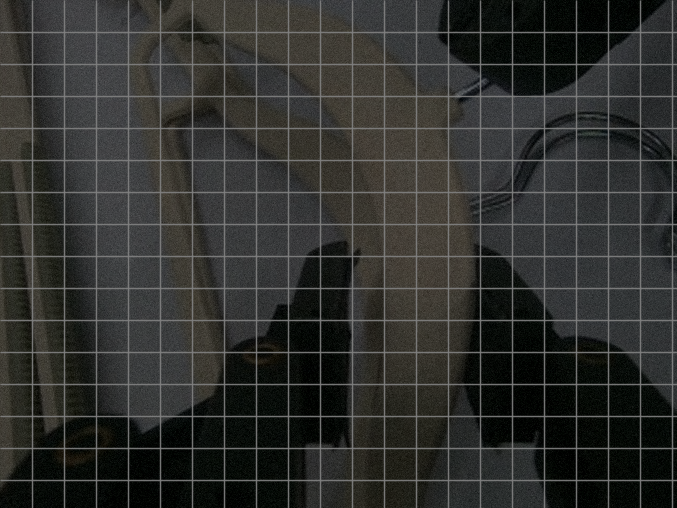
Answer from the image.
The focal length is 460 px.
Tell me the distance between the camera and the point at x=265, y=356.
Roughly 71mm
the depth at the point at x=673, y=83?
Roughly 145mm
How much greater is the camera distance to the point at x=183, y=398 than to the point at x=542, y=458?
Roughly 57mm
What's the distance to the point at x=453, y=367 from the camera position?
Roughly 77mm
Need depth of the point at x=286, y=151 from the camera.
Roughly 151mm
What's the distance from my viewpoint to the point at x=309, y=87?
Roughly 103mm
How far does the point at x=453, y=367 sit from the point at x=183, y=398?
Roughly 84mm
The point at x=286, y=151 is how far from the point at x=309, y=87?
Roughly 49mm
